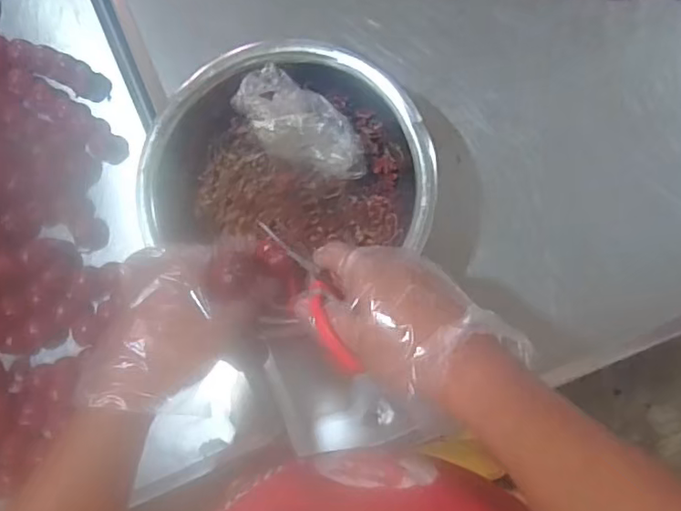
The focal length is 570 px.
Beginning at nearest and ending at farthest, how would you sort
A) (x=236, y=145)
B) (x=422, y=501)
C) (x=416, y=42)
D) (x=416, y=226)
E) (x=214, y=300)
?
(x=422, y=501), (x=214, y=300), (x=416, y=226), (x=236, y=145), (x=416, y=42)

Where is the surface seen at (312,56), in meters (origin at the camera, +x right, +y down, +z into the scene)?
(-0.029, -0.199, 0.572)

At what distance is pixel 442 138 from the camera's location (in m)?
0.664

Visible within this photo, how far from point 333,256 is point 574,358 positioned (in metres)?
0.302

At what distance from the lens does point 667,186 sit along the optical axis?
63.5 cm

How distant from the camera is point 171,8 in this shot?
0.708 metres

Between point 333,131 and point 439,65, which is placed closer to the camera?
point 333,131

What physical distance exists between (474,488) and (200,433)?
1.070 ft

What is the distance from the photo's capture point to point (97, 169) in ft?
2.180

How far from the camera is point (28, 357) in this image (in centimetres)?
63.9

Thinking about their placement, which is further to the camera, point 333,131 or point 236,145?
point 236,145

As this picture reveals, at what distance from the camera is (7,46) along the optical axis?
67.4 centimetres

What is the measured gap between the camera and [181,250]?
0.467 m

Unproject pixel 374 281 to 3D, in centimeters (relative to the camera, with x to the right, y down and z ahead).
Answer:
(2.4, 1.9, 42.0)

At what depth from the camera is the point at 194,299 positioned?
1.407 ft

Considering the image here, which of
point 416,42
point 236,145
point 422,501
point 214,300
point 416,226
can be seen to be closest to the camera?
point 422,501

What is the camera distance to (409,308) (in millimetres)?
414

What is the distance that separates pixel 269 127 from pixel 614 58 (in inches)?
15.76

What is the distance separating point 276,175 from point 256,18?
24.3 centimetres

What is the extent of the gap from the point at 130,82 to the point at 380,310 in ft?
1.536

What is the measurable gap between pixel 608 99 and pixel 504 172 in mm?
138

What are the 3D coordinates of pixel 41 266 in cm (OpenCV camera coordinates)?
(-32.9, 1.3, 61.7)

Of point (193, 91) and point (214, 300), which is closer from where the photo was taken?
point (214, 300)
